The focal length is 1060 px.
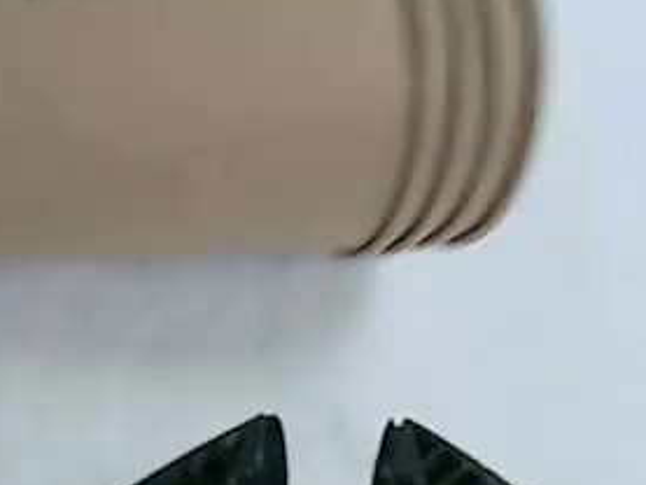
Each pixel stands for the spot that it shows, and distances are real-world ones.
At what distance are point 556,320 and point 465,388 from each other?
45mm

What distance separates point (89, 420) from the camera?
22.9 centimetres

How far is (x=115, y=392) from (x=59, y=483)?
24 millimetres

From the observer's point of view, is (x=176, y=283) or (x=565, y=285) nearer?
(x=176, y=283)

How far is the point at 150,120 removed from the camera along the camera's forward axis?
0.186 m

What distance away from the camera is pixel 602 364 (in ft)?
1.049

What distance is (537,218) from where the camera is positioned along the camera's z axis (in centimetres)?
32.9

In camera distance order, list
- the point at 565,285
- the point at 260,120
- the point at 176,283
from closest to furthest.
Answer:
the point at 260,120 → the point at 176,283 → the point at 565,285

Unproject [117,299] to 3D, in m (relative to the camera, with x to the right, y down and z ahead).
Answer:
(-0.048, 0.013, 0.244)

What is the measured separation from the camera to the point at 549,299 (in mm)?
319

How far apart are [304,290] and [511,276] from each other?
7.4 centimetres

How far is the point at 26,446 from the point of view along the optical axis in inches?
8.64

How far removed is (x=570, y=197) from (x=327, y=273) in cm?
10.2

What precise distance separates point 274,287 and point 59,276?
2.21 inches

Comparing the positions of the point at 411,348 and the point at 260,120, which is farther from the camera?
the point at 411,348

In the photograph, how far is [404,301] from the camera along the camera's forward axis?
289mm

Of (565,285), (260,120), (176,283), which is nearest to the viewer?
(260,120)

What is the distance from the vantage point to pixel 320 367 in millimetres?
267

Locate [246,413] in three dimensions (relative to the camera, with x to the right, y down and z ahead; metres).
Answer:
(-0.018, 0.041, 0.250)

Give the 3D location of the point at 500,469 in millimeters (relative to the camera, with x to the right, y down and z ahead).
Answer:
(48, 61, 283)

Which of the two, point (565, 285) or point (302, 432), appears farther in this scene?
point (565, 285)

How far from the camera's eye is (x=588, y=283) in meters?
0.331

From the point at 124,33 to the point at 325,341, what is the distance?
0.367 ft
